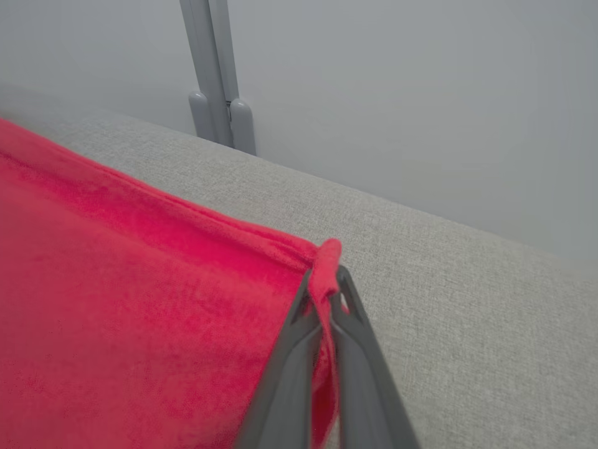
**Question:** distance camera the surface at (566,308)
In centimeters, please.
**Answer:** 17.2 cm

**Question:** farther from camera: the surface at (111,49) or the surface at (574,103)?
**Answer:** the surface at (111,49)

**Question:** Estimate the camera's range to the surface at (127,38). In centimeters, please.
**Answer:** 53.9 cm

**Question:** camera to the surface at (222,46) distance pls
In centimeters, please.
**Answer:** 49.4 cm

**Question:** Could you check if the surface at (526,223) is closer to the camera than 90 cm?
**Answer:** yes

**Question:** What's the camera depth reading for the surface at (218,51) in centimeters?
**Answer:** 50.4 cm

